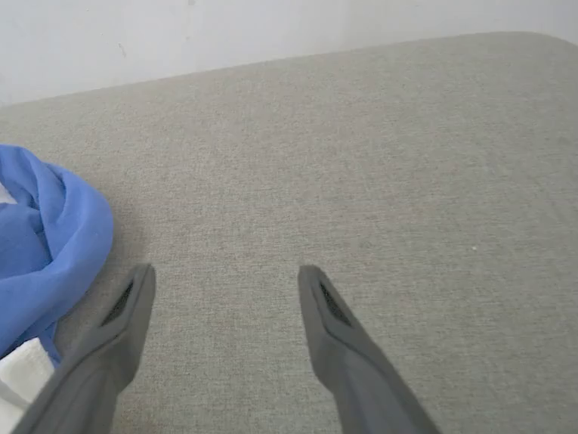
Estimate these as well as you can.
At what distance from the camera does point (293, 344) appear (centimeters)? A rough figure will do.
20 cm
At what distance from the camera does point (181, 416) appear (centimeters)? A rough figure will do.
18 cm
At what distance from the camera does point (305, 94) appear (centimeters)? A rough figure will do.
37 cm
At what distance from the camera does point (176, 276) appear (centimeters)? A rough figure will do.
22 cm
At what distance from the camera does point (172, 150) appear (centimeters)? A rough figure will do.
31 cm
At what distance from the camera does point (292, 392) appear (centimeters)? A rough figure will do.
18 cm
